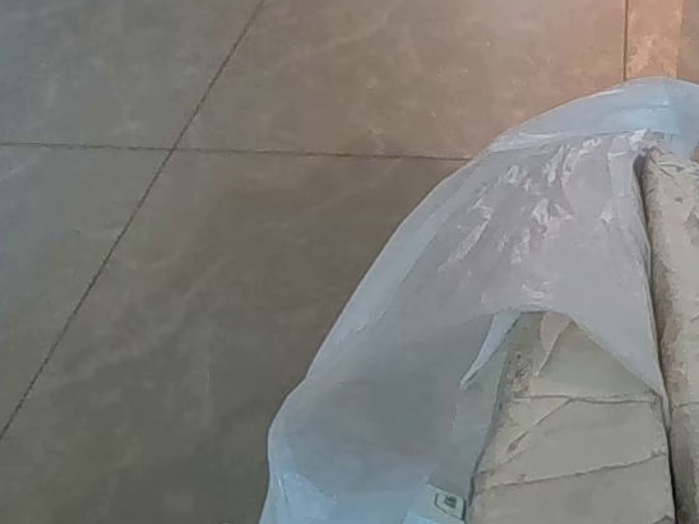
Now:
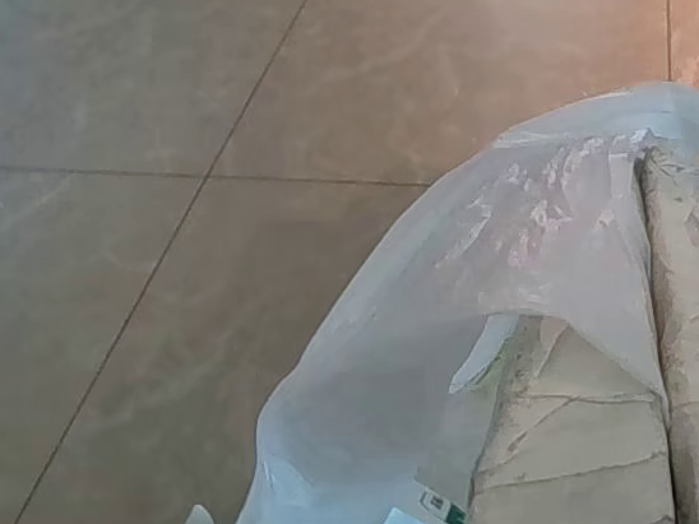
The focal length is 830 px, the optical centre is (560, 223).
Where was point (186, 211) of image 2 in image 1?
[152, 181]
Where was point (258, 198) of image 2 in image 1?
[221, 169]
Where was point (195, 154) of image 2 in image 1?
[162, 129]
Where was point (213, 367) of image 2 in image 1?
[173, 327]
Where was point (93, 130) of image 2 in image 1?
[63, 106]
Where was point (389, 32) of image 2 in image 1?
[354, 12]
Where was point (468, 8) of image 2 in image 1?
out of view
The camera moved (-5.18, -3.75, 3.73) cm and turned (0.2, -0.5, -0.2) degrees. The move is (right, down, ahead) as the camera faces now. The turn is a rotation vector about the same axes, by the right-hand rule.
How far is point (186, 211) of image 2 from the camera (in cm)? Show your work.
Same point in image 1: (152, 181)
Lens distortion: small
Corrected for the turn = (152, 181) rotated by (-0.2, 0.5, 0.2) degrees = (161, 183)
Shift in y = 183 - 211 = -28 px
Pixels from centre = 183 - 223 = -40 px
Depth = (focal length * move down - pixels from centre * move ahead) / shift = (830 * (-3.75) - (-40) * 3.73) / (-28) = (-3112.5 - (-149.2)) / (-28) = -2963.3 / (-28) = 105.8 cm
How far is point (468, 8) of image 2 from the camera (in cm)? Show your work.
Same point in image 1: out of view, so can't triangulate
Estimated depth ≈ 136.3 cm
